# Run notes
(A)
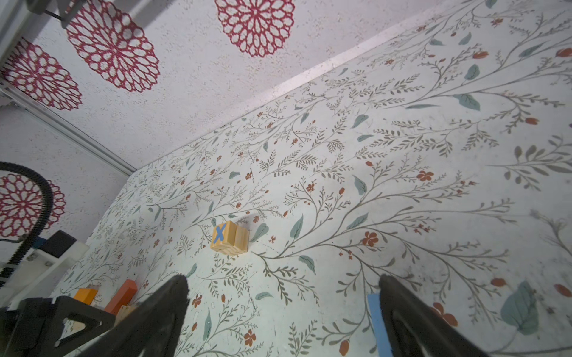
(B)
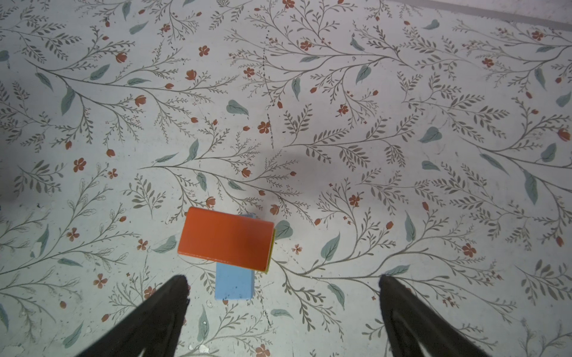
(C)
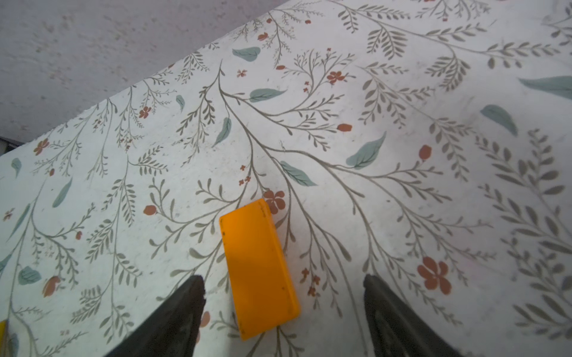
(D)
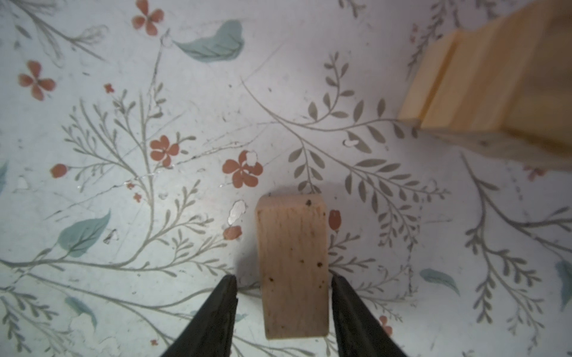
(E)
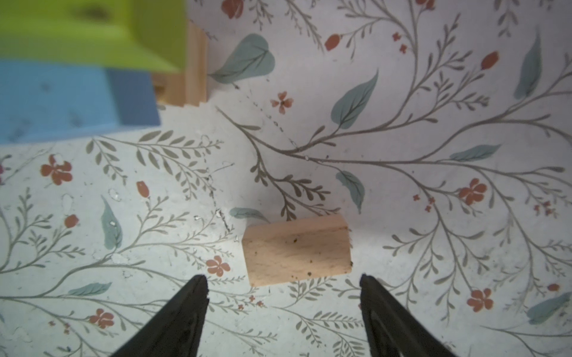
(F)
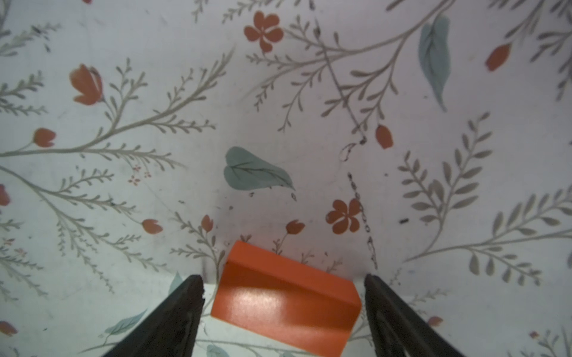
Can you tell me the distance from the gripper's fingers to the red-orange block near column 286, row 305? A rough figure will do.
11 mm
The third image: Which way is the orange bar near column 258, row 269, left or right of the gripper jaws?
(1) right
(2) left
2
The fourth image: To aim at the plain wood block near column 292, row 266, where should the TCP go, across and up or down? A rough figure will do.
right 4 mm and up 18 mm
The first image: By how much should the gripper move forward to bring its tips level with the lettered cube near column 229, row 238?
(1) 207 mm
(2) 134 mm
2
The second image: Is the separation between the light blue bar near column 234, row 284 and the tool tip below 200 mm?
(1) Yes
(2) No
1
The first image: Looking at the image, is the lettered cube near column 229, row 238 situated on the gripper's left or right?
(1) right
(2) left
2
